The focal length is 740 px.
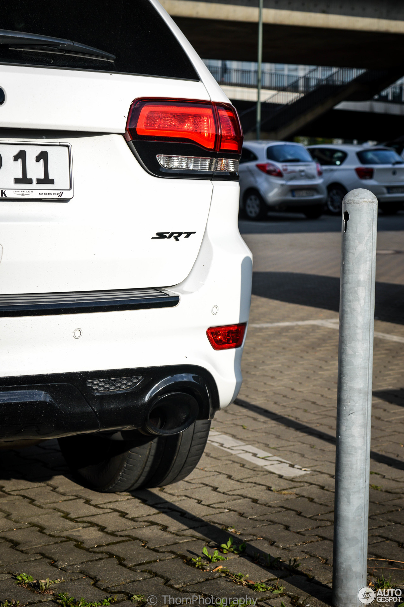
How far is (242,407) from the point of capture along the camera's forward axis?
15.5 feet

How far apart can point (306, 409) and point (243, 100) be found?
55332mm

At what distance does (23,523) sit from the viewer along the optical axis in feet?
9.85

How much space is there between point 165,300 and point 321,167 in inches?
680

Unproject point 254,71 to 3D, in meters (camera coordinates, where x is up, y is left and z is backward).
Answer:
(18.01, -4.06, -57.41)

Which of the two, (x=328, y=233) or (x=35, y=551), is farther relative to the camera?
(x=328, y=233)

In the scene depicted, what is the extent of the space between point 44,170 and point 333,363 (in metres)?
3.90

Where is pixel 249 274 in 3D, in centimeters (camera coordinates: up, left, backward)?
(11, -18, -275)

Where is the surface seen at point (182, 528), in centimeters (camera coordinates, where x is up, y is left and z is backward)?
(-90, 8, -297)

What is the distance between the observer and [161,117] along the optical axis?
250cm

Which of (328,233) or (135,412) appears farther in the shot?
(328,233)

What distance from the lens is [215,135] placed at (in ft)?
8.51

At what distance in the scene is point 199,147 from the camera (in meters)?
2.57

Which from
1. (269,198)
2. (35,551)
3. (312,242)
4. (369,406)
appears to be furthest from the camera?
(269,198)

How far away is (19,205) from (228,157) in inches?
30.7

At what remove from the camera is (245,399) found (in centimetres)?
488

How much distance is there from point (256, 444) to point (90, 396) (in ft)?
6.09

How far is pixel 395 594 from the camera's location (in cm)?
246

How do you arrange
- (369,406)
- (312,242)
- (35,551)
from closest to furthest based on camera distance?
(369,406) → (35,551) → (312,242)

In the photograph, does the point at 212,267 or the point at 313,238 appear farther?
the point at 313,238

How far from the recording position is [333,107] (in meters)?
41.9

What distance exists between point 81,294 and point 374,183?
17368mm

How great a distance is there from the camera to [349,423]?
7.45ft
